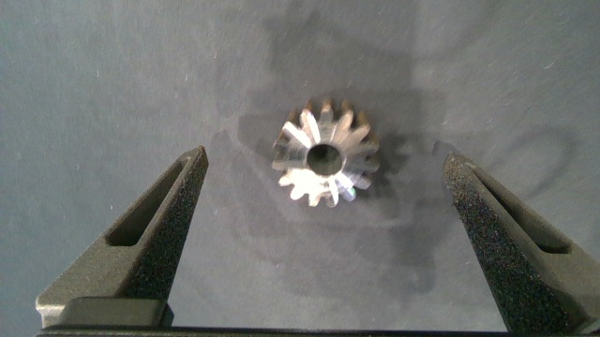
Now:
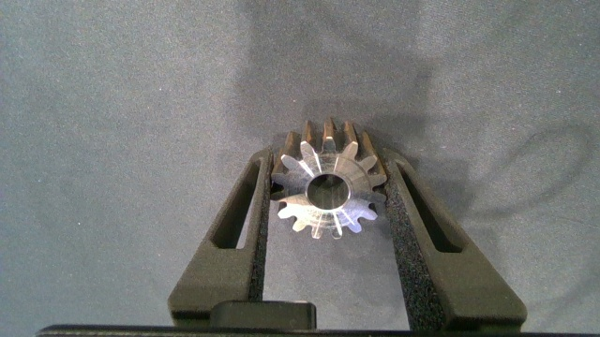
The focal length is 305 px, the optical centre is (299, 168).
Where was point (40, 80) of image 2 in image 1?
[83, 75]
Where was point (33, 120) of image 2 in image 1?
[75, 112]
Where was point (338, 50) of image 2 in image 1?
[340, 38]
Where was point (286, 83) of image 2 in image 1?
[295, 70]
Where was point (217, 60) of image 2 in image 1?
[234, 52]
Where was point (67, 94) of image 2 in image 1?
[105, 87]
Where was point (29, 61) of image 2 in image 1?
[75, 60]
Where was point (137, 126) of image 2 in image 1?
[165, 114]
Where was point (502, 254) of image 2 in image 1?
hidden
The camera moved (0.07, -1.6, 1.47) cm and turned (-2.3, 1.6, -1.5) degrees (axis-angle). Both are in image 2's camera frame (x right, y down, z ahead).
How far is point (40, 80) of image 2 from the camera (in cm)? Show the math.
Match in image 1: (83, 75)
Lens distortion: small
Without the rotation = (83, 75) rotated by (2.3, -1.6, 1.5) degrees = (70, 53)
Disparity in x = 70 - 40 = 30 px
Pixels from centre = 70 - 299 = -229 px
Depth = (focal length * move right - pixels from centre * move ahead) / disparity = (305 * 0.07 - (-229) * 1.47) / 30 = (21.35 - (-336.63)) / 30 = 357.98 / 30 = 11.9 cm
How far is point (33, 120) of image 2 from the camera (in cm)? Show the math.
Match in image 1: (75, 112)
Lens distortion: small
Without the rotation = (75, 112) rotated by (2.3, -1.6, 1.5) degrees = (61, 92)
Disparity in x = 61 - 33 = 28 px
Pixels from centre = 61 - 299 = -238 px
Depth = (focal length * move right - pixels from centre * move ahead) / disparity = (305 * 0.07 - (-238) * 1.47) / 28 = (21.35 - (-349.86)) / 28 = 371.21 / 28 = 13.3 cm
